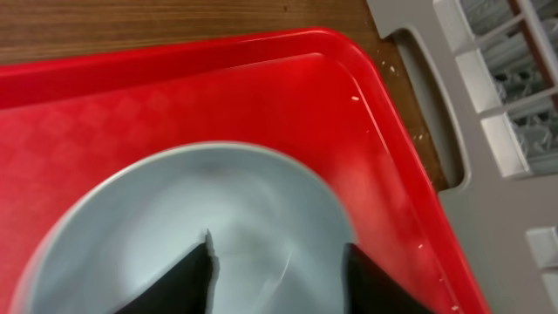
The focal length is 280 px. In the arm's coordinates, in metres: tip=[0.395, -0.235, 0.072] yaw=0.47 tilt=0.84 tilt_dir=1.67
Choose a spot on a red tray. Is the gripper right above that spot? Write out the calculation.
Red tray: pixel (282, 91)
Where the gripper would land: (228, 253)
Error right in the picture ≈ 0.034 m
Error up in the picture ≈ 0.115 m
Picture right, in the arm's axes = (cos(yaw), sin(yaw)) = (cos(0.47), sin(0.47)) = (0.892, 0.453)
Picture up, in the arm's axes = (-sin(yaw), cos(yaw)) = (-0.453, 0.892)
Move = error right × picture right + error up × picture up = 0.034 × (0.892, 0.453) + 0.115 × (-0.453, 0.892) = (-0.022, 0.118) m
Target = tip + move = (0.395, -0.235) + (-0.022, 0.118) = (0.373, -0.117) m
Length of the move = √((-0.022)² + 0.118²) = 0.120 m
Lined up (within 0.02 m)? 0.120 ≥ 0.02, so no
